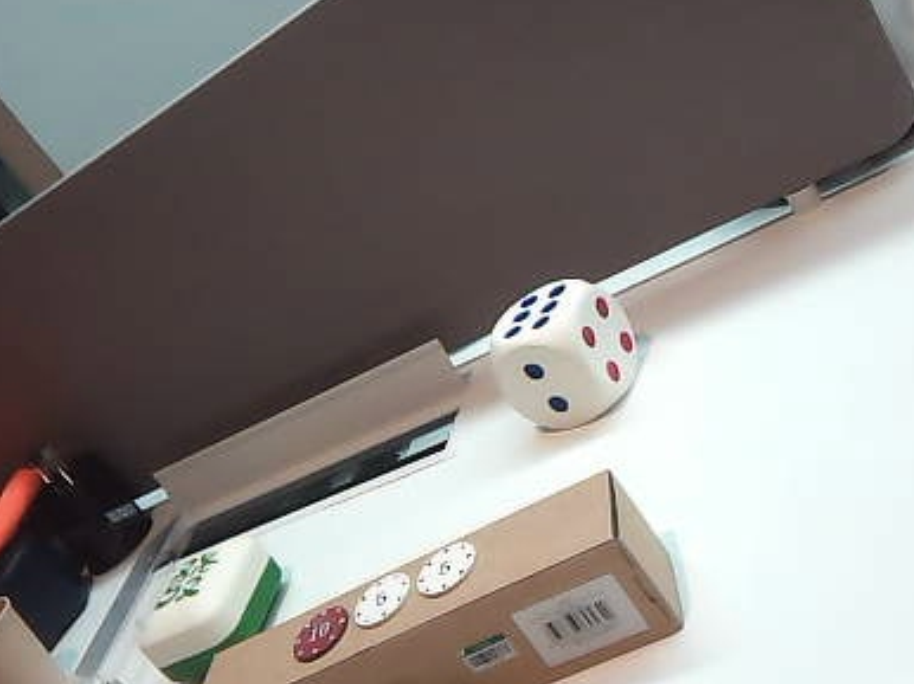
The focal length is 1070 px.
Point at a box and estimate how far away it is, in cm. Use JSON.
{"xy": [571, 588], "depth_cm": 55.4}
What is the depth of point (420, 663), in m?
0.591
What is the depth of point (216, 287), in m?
0.999
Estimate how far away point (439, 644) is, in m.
0.583
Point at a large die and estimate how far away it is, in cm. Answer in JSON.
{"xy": [567, 344], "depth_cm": 74.7}
